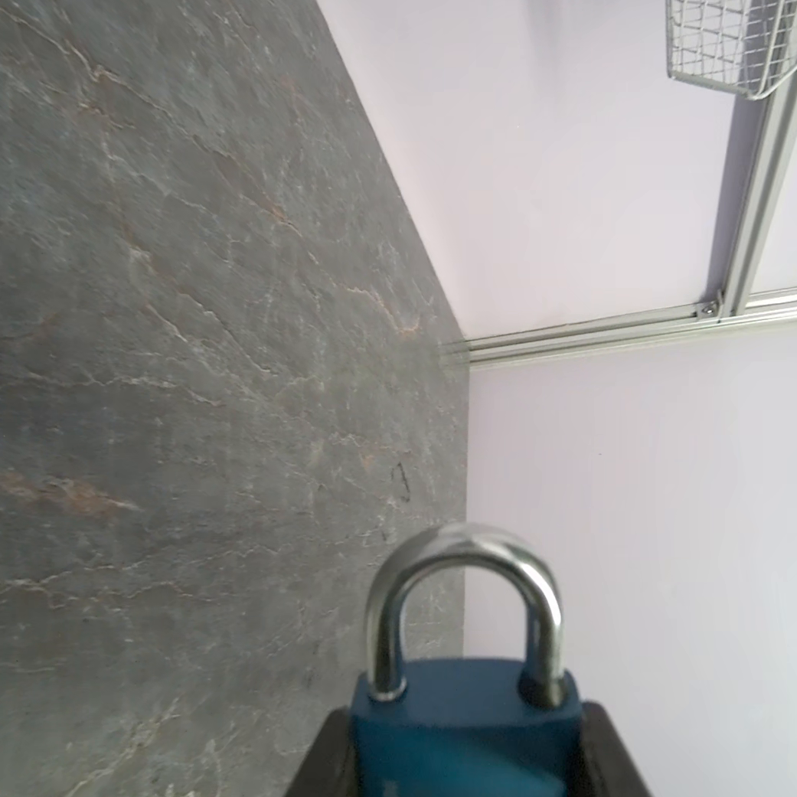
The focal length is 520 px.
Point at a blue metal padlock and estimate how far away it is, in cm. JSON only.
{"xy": [467, 732], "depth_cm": 7.8}
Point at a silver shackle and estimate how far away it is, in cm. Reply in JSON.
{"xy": [456, 543], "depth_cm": 7.6}
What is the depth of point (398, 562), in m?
0.08
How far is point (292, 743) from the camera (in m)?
0.30
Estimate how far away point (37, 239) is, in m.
0.18
